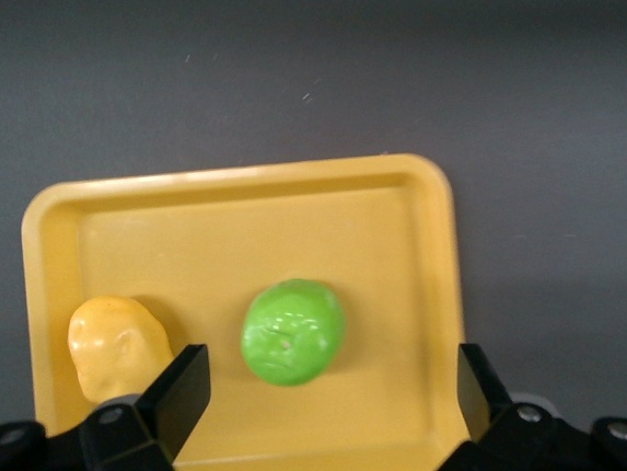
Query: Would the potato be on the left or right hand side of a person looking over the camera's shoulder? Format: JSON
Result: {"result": "left"}
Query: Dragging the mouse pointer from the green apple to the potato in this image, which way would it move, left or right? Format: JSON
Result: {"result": "left"}
